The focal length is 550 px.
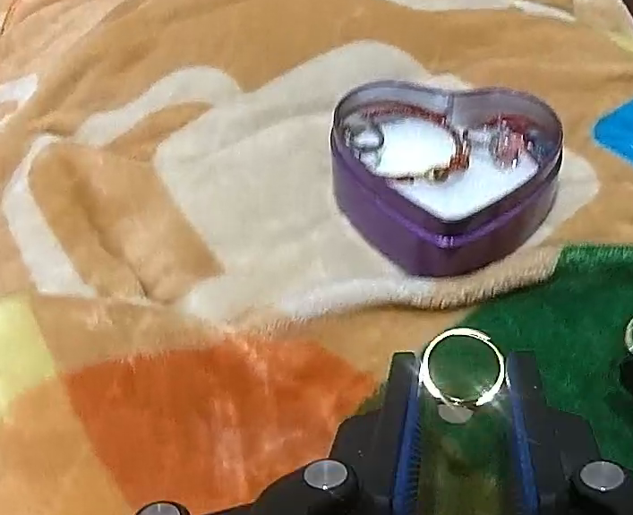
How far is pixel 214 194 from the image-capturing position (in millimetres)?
246

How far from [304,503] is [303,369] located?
0.109 metres

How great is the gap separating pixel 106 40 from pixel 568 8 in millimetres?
417

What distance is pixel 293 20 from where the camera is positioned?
305 mm

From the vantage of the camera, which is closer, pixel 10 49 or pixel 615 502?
pixel 615 502

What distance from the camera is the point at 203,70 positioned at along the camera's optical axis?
0.289 metres

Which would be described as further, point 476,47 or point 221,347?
point 476,47

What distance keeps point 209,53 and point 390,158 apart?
0.438 ft

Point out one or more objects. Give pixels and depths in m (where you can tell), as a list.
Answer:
- plain gold ring [464,370]
- purple heart-shaped tin box [446,180]: 0.219 m

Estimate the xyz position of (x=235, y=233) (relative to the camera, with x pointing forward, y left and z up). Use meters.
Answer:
(0.233, 0.035, 0.010)

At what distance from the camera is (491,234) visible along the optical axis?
0.193m

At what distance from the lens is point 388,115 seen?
0.254 meters

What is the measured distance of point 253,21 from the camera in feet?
0.992

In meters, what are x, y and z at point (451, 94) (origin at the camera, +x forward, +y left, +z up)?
(0.248, -0.062, 0.078)

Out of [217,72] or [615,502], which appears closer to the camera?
[615,502]

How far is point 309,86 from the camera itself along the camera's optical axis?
287 mm

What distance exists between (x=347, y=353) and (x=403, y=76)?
0.572ft

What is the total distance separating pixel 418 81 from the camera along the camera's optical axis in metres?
0.294
